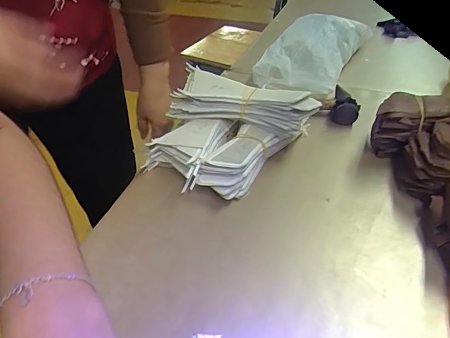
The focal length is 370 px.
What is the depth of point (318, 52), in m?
0.658
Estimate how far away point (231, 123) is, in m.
0.438
